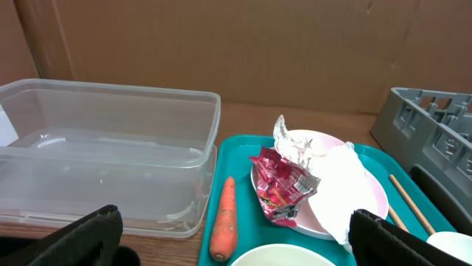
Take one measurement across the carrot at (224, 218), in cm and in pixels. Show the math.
True span: about 2.3 cm
Opposite edges: (217, 217), (237, 221)
Apparent span = sqrt((237 - 217)^2 + (221 - 217)^2) = 20 px
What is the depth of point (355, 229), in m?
0.091
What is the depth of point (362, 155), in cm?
44.2
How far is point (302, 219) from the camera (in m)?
0.284
